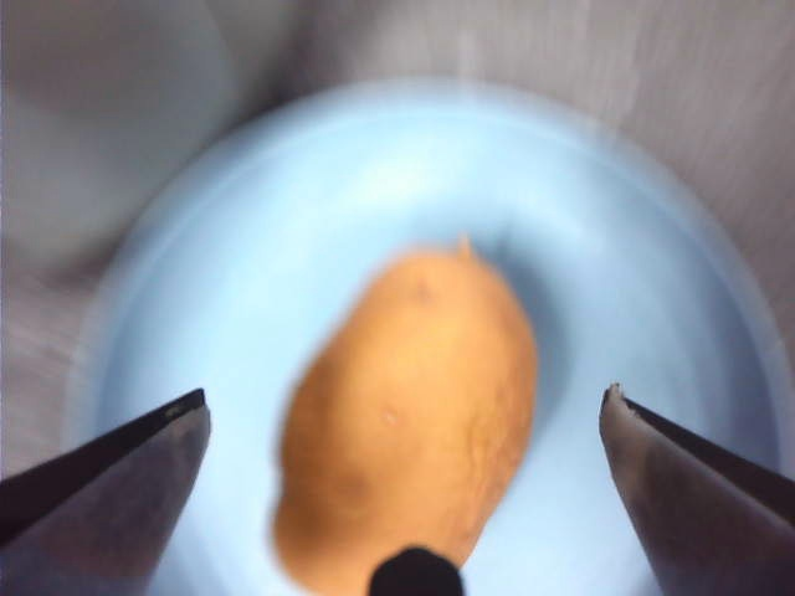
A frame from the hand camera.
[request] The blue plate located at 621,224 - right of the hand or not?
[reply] yes
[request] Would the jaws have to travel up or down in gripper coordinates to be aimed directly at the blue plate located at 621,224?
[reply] up
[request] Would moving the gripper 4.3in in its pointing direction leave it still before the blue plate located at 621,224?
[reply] no
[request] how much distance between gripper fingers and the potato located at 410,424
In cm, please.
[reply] 1.0
